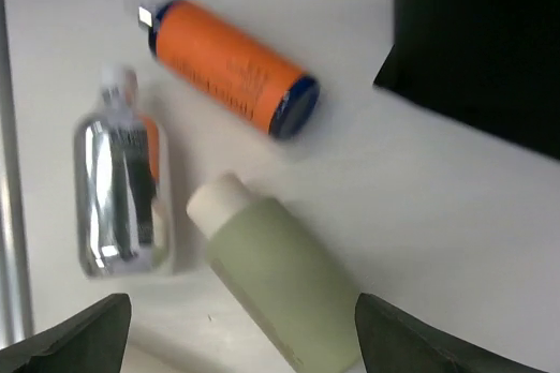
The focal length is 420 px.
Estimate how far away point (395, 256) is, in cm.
31.7
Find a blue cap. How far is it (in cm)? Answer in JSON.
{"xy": [296, 106], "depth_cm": 29.9}
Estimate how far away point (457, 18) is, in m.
0.222
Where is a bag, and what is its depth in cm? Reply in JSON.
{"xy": [494, 63], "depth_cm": 23.8}
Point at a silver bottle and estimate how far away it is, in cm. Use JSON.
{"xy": [121, 197], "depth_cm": 30.4}
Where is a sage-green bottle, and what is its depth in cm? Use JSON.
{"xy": [283, 289], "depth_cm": 26.8}
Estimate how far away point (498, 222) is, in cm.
30.3
